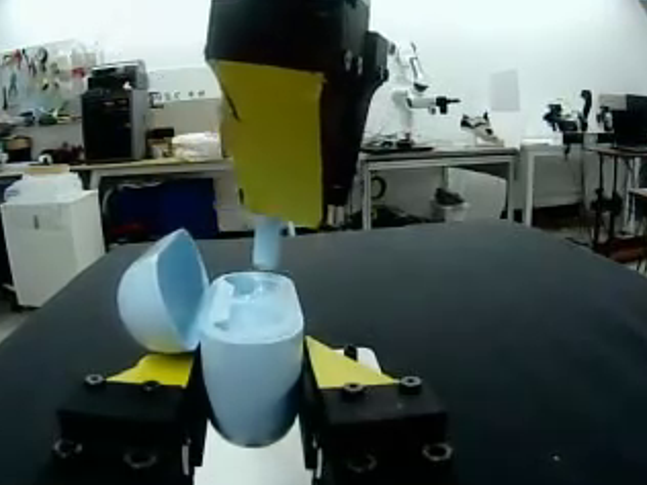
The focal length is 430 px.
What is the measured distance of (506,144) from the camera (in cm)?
240.5

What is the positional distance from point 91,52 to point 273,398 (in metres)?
3.421

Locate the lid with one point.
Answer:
(164, 289)

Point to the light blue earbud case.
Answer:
(250, 328)

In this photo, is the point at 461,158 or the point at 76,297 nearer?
the point at 76,297

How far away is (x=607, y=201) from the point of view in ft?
8.556

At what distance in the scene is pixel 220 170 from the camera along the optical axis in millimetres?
2994

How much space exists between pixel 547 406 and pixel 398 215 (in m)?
2.746

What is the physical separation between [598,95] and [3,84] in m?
5.178

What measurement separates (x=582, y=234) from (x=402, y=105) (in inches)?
72.39

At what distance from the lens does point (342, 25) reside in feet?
0.224

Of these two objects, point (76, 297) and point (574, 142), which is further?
point (574, 142)

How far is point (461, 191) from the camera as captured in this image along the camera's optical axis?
3.172 m

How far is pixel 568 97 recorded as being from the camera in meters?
3.140

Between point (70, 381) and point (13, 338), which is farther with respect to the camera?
point (13, 338)

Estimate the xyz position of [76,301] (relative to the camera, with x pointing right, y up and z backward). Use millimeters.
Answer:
(-275, -76, -432)

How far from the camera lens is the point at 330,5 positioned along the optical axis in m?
0.067

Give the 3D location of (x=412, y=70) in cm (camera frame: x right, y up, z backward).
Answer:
(63.2, 113.9, -272.9)

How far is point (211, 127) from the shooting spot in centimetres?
287.1
